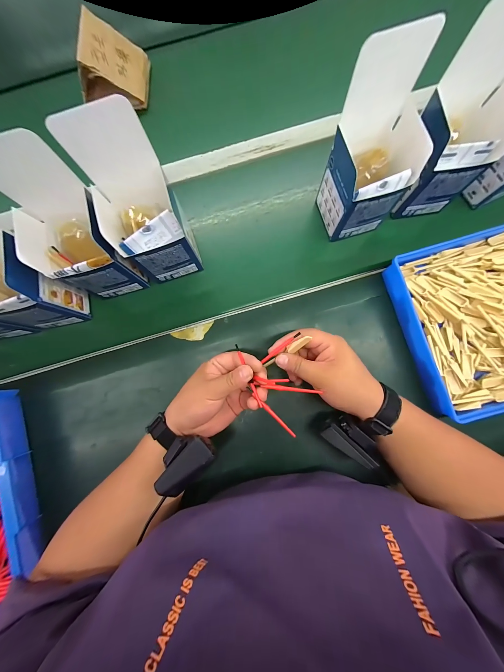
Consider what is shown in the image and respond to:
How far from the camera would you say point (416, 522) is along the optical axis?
0.655 feet

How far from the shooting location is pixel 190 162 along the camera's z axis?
1.271 ft

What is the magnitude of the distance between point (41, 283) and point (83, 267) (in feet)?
0.210

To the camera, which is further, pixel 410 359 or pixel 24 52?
pixel 24 52

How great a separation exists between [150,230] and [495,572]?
17.83 inches

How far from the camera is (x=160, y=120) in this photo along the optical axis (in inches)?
17.76

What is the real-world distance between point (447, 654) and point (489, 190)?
0.511 meters

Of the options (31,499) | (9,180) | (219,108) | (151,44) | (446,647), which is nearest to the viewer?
(446,647)

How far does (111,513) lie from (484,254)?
593 millimetres

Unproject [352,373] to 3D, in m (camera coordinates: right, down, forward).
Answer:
(0.116, 0.043, 0.254)

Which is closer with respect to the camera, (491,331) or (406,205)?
(491,331)

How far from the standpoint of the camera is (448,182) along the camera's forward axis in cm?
29.6

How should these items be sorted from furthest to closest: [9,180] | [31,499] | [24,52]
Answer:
[24,52], [31,499], [9,180]

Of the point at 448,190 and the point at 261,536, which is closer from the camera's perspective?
the point at 261,536

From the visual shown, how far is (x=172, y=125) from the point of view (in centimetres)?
47.0

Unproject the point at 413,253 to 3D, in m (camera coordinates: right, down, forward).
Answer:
(0.225, -0.115, 0.308)

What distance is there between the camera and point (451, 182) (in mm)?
299

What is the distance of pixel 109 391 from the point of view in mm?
339

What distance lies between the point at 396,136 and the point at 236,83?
0.431 m

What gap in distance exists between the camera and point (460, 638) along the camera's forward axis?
12.7 centimetres

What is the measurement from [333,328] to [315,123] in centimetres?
35.1

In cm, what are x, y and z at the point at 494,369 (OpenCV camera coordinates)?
(32.3, 4.4, 29.3)

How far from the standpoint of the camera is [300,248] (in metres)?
0.384
